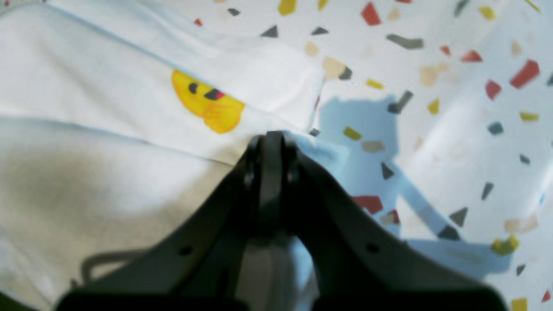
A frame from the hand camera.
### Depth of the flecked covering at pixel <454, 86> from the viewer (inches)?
5.0 in

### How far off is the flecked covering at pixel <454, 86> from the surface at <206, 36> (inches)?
5.7 in

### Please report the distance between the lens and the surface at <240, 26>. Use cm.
14.3 cm

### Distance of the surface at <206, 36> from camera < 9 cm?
No

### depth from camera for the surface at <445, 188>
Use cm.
12.5 cm

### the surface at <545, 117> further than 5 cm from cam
Yes

